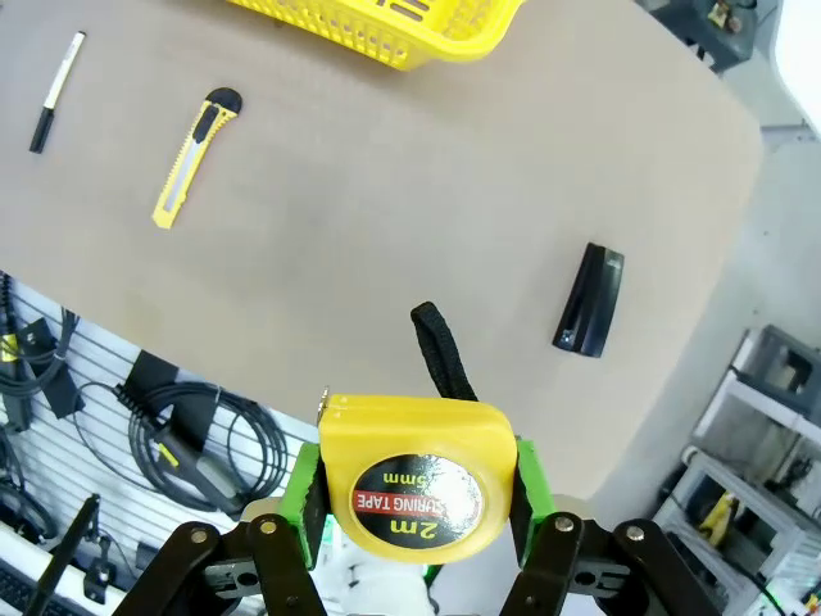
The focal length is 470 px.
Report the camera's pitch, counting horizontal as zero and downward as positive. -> 74 deg
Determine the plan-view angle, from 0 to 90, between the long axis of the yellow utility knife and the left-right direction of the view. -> 56 deg
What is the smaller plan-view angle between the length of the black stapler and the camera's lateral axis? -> 73 deg
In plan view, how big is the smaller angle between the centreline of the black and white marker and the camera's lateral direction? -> 68 deg
